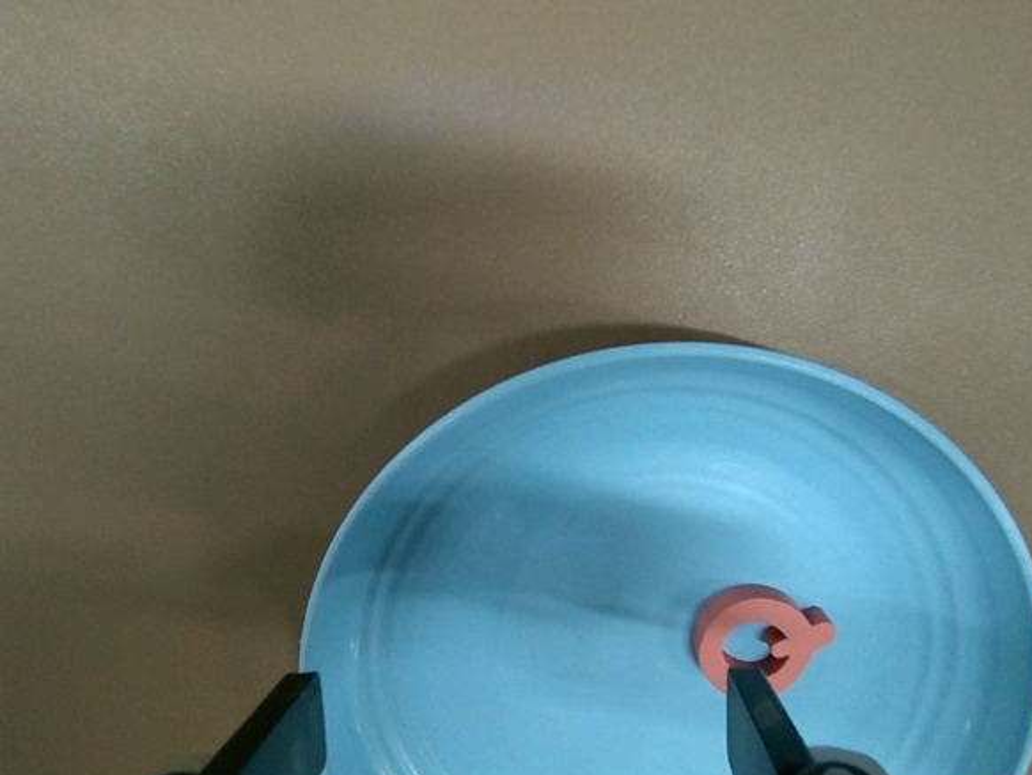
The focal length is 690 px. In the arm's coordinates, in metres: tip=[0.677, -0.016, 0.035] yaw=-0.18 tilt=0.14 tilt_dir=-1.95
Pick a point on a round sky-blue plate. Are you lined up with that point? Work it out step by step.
Round sky-blue plate: pixel (532, 532)
Where the gripper would land: (535, 608)
Error right in the picture ≈ 0.000 m
Error up in the picture ≈ 0.023 m
Picture right, in the arm's axes = (cos(yaw), sin(yaw)) = (cos(-0.18), sin(-0.18)) = (0.984, -0.179)
Picture up, in the arm's axes = (-sin(yaw), cos(yaw)) = (0.179, 0.984)
Move = error right · picture right + error up · picture up = 0.000 · (0.984, -0.179) + 0.023 · (0.179, 0.984) = (0.004, 0.023) m
New position = tip + move = (0.677, -0.016) + (0.004, 0.023) = (0.681, 0.007) m
Distance to move = √(0.004² + 0.023²) = 0.023 m
Lined up (within 0.02 m)? 0.023 ≥ 0.02, so no
